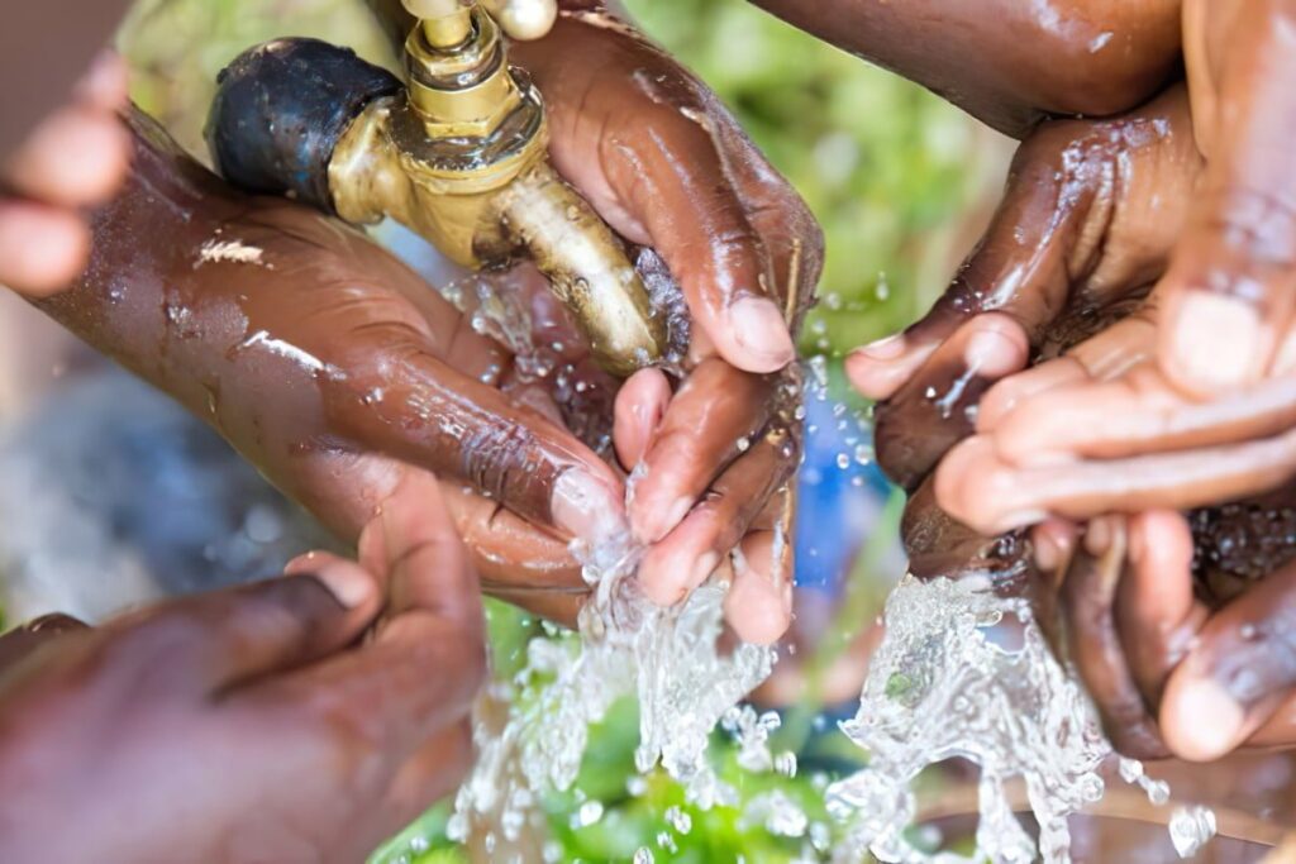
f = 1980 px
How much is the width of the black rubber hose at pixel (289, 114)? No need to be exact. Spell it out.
Four centimetres.

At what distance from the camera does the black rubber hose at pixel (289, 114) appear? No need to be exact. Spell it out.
Forty-one centimetres.

